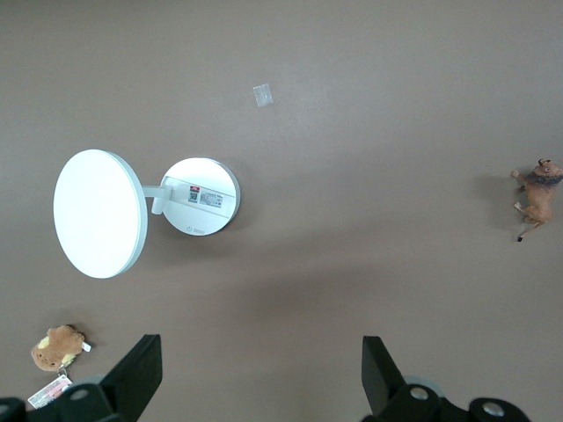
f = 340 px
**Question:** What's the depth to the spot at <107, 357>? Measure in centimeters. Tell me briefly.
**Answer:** I'd say 59.0 cm.

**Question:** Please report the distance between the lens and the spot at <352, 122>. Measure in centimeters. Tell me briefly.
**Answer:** That's 51.6 cm.

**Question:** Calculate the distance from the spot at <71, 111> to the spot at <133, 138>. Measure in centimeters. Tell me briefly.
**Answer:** Approximately 10.5 cm.

